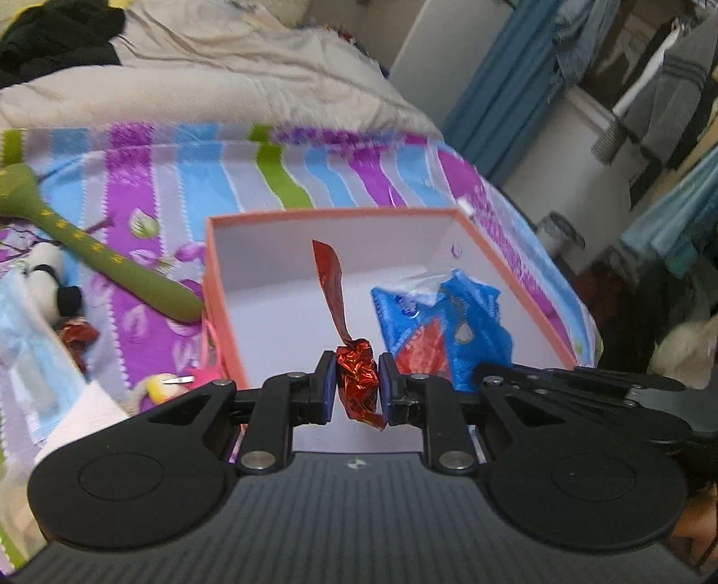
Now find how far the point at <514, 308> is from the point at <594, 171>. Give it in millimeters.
It's about 2075 mm.
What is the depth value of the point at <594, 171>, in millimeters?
The camera is 1709 mm from the point at <594, 171>.
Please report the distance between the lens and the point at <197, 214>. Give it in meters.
Roughly 0.439 m.
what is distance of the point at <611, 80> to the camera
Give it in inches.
Approximately 54.8 in.
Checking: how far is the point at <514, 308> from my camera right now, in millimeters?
Its depth is about 347 mm.
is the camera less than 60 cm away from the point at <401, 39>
no
